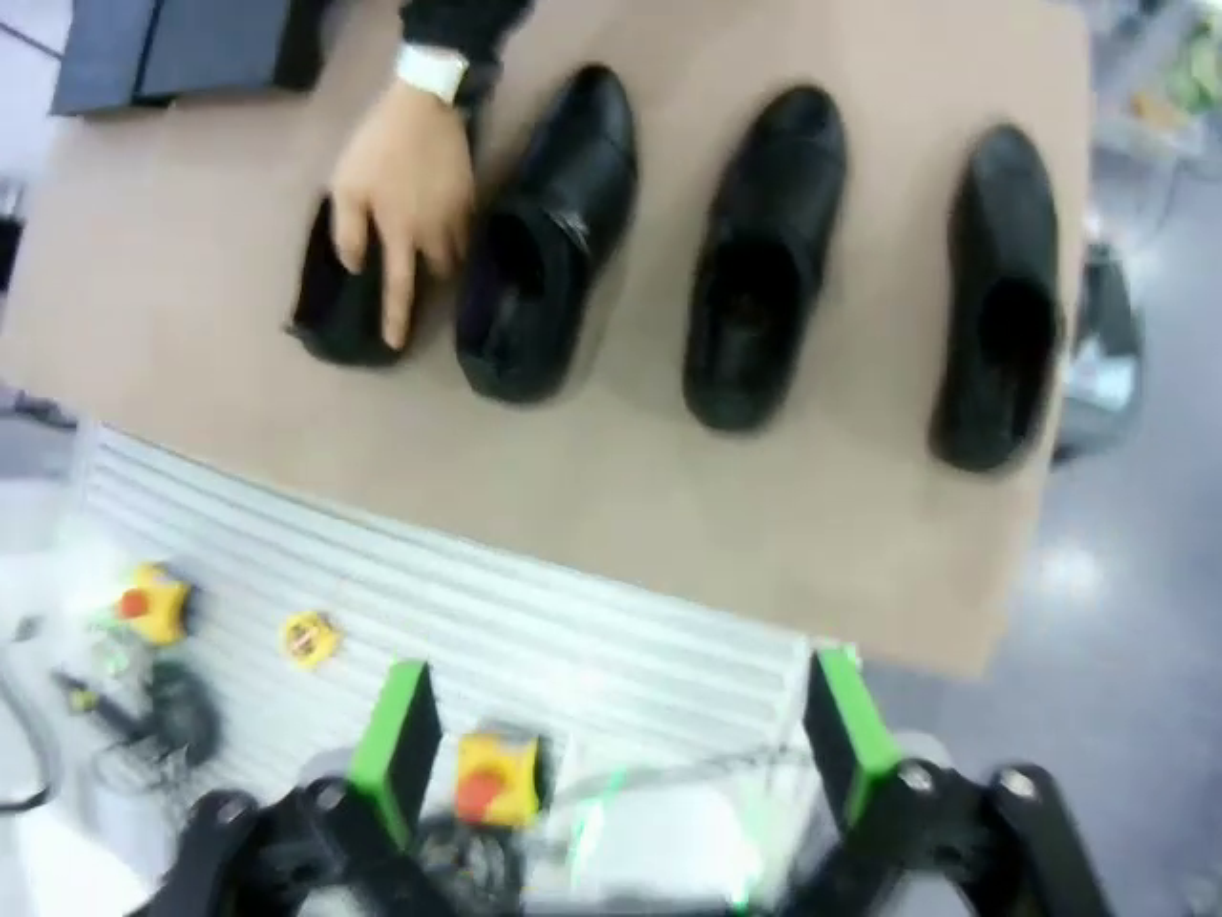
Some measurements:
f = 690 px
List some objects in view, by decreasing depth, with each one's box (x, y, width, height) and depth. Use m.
1. black box: [52, 0, 108, 115], 0.532 m
2. black box: [139, 0, 189, 97], 0.507 m

